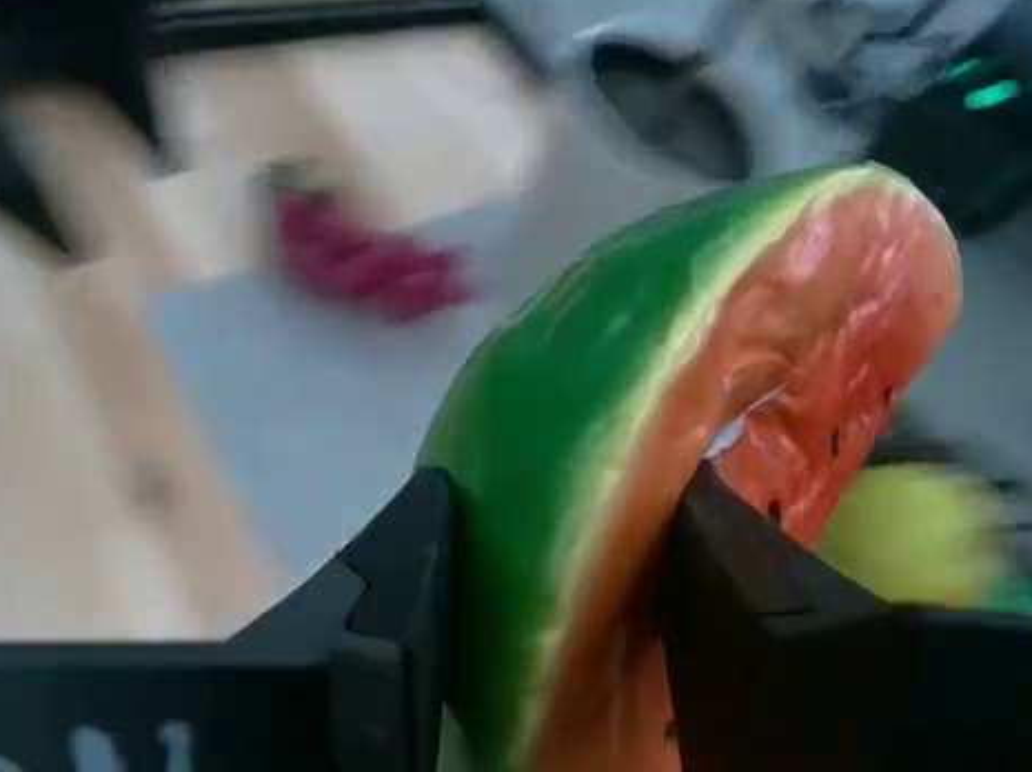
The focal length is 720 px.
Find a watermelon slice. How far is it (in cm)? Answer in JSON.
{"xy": [742, 327], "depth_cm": 9.3}
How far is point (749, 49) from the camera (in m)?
2.67
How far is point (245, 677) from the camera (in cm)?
3.5
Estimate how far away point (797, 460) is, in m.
0.12
